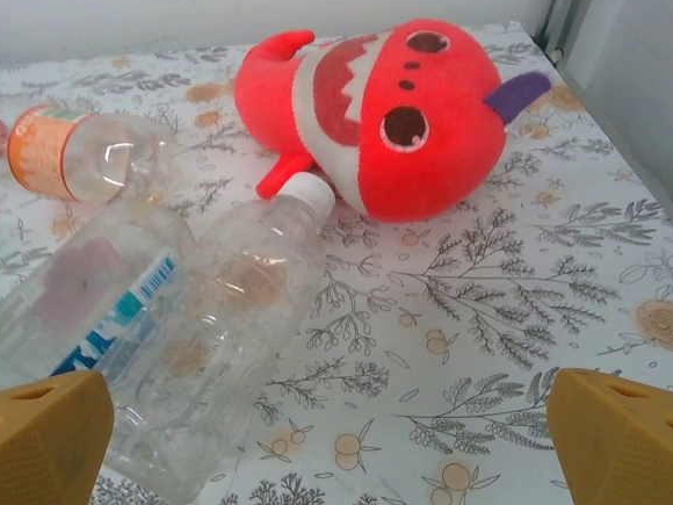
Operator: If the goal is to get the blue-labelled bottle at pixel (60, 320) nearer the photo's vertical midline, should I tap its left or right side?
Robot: Left.
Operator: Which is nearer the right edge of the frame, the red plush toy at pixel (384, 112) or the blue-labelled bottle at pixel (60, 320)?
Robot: The red plush toy.
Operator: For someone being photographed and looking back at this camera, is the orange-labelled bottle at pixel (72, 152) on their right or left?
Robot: Right.
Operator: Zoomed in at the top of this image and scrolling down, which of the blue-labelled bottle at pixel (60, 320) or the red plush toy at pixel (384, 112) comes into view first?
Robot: The red plush toy.
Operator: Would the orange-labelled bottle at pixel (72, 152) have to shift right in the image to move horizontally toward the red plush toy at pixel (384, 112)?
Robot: Yes.
